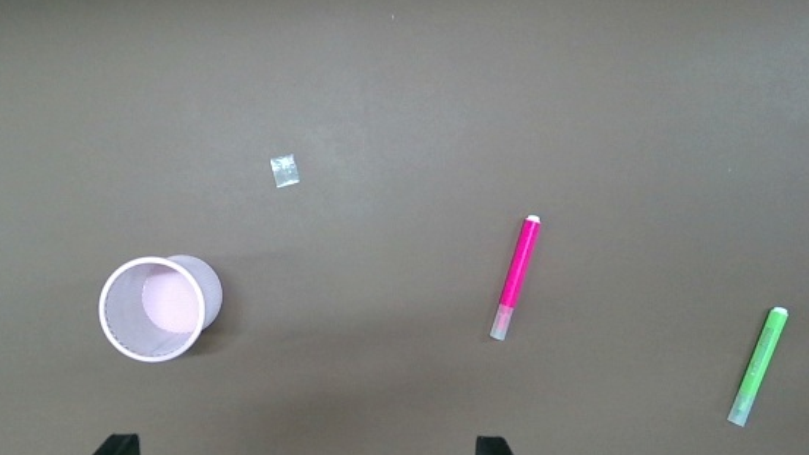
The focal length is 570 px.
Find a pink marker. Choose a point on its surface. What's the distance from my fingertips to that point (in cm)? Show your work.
Where the fingertips would meet: at (309, 448), depth ≈ 16.4 cm
Pink marker: at (515, 280), depth ≈ 57.3 cm
Ahead = object depth − fingertip depth = 57.3 − 16.4 = 40.9 cm
Right of the fingertips ≈ 18.2 cm
Down from the fingertips ≈ -1.6 cm
Straight-line distance = √(ahead² + right² + down²) = √(40.9² + 18.2² + (-1.6)²) = 44.8 cm
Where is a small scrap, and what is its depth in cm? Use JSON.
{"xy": [284, 170], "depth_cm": 57.0}
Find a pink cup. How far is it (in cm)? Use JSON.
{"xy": [157, 307], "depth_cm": 55.8}
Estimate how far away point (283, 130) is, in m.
0.569
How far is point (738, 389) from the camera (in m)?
0.593
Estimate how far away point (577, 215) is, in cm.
58.1
